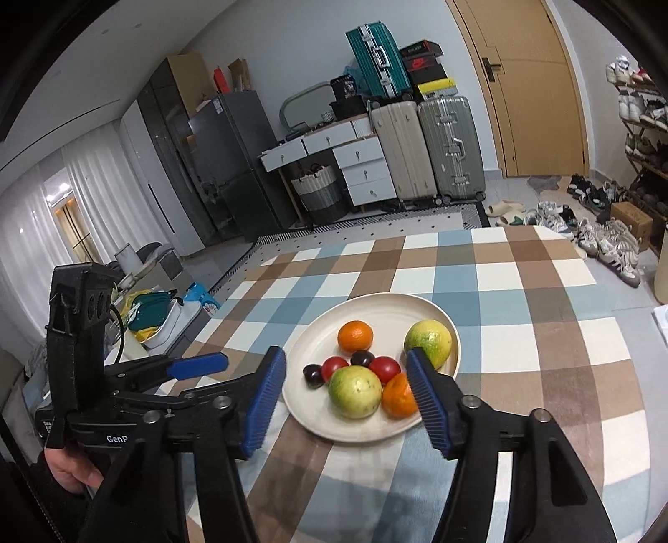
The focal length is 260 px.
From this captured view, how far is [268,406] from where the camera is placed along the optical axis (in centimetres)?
9.1

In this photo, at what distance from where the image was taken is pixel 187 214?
2.605 metres

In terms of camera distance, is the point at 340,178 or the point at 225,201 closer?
the point at 340,178

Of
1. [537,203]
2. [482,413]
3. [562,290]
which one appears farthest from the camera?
[537,203]

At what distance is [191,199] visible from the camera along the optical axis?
2447 millimetres

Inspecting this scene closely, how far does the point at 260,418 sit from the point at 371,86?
1.861 m

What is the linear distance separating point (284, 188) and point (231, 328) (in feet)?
6.638

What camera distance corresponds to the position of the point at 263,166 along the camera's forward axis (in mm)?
1966

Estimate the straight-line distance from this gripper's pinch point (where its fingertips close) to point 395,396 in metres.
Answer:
0.101

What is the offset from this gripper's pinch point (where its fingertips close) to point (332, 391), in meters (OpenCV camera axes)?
(-0.013, 0.054, 0.088)

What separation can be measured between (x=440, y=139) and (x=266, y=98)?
168.3 cm

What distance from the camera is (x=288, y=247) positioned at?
193.4 centimetres

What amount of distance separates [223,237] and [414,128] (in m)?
2.300

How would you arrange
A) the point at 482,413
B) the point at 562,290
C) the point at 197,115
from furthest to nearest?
1. the point at 197,115
2. the point at 562,290
3. the point at 482,413

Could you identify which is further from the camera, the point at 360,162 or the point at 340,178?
the point at 340,178

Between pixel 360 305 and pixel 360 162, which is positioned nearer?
pixel 360 305

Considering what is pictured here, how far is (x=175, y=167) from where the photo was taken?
2.198 m

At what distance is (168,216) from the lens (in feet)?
8.910

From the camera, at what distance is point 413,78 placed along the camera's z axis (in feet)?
4.025

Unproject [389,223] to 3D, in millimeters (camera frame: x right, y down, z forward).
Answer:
(288, -439, 1654)

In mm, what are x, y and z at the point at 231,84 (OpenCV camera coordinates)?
(-1131, -2035, 1734)

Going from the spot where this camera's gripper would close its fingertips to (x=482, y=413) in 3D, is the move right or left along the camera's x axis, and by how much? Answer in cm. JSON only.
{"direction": "right", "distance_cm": 4.4}

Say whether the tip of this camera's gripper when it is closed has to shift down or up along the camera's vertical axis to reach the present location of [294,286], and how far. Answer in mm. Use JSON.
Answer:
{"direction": "up", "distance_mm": 43}

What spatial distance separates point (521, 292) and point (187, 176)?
3.043 meters

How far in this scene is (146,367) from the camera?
162mm

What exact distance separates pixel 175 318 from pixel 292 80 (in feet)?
7.116

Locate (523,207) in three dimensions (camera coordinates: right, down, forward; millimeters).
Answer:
(1076, -498, 1223)
